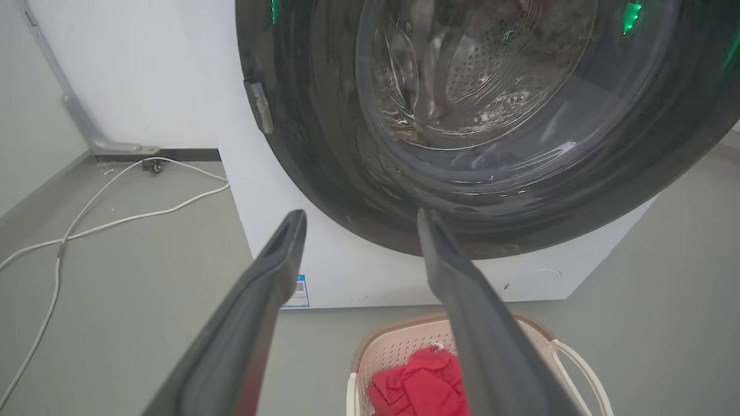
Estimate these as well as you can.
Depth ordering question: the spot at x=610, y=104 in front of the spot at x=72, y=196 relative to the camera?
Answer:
Yes.
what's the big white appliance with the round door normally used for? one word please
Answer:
washing
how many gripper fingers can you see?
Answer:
there are two gripper fingers.
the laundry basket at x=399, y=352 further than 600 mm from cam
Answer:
No.
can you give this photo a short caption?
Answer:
laundry time with a robot gripper
